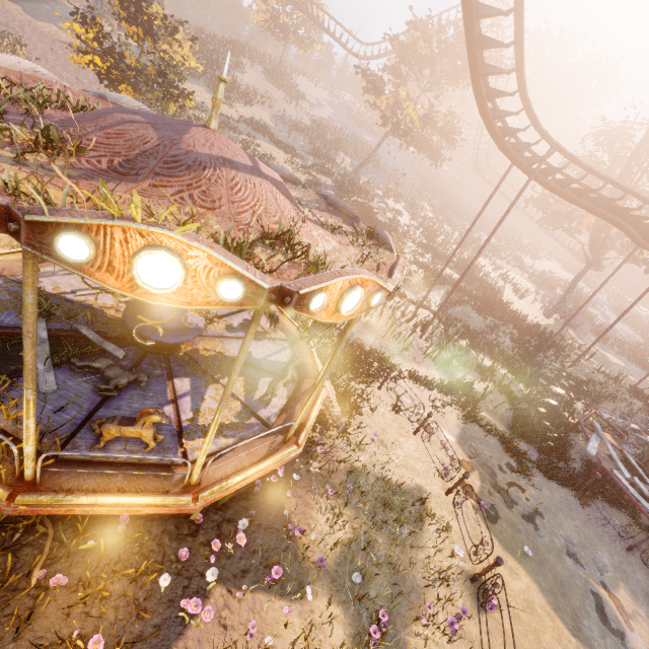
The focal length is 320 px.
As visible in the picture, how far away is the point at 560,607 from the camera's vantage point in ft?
24.2

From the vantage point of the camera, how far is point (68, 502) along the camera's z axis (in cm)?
401

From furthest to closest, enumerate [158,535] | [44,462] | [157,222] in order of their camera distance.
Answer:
[158,535], [44,462], [157,222]

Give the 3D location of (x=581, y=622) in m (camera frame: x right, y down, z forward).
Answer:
(5.81, 6.72, 7.33)

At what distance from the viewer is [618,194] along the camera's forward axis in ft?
76.9

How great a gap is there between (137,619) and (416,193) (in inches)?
1746

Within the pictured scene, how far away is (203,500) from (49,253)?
387 centimetres

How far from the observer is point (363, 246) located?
607 centimetres

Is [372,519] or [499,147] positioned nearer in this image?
[372,519]

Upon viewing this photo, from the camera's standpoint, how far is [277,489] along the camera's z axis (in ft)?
23.9

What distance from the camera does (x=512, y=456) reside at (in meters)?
11.5

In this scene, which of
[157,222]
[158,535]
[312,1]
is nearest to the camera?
[157,222]

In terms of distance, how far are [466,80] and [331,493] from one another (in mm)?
32941

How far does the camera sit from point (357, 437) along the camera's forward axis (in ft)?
30.8

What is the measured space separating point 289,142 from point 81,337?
34.5 m

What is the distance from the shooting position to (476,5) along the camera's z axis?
10008 millimetres

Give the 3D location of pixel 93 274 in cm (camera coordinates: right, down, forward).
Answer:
(-179, -39, 252)

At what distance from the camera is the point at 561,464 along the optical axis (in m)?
12.5

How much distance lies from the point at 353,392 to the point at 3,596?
28.1 ft

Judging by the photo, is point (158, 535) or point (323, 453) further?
point (323, 453)

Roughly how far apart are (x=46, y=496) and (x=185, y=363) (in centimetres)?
325

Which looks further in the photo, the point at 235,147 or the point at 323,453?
the point at 323,453

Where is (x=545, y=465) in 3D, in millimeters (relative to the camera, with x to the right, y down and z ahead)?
(8289, 5316, 12195)
